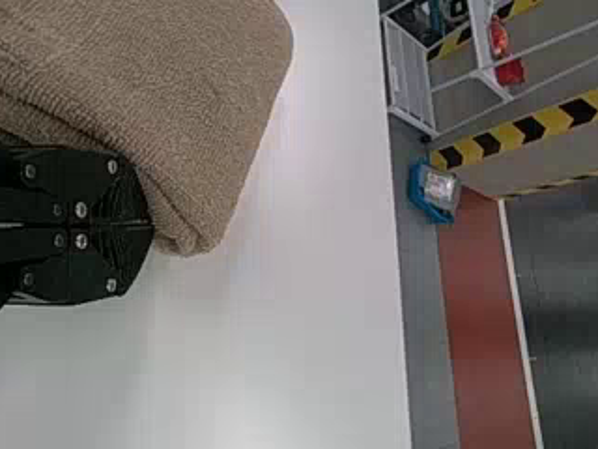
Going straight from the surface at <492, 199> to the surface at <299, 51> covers 2.752 metres.
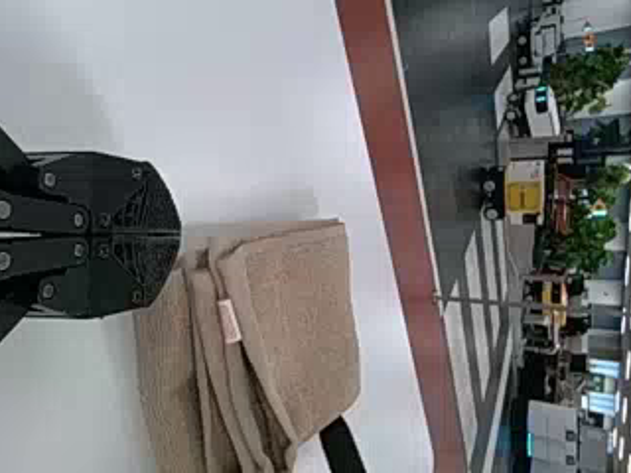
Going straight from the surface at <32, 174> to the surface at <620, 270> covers 9.992 metres.
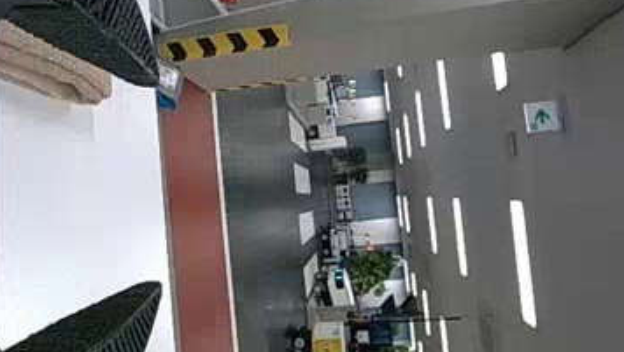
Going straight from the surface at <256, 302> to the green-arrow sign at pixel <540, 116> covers 3.091 metres.
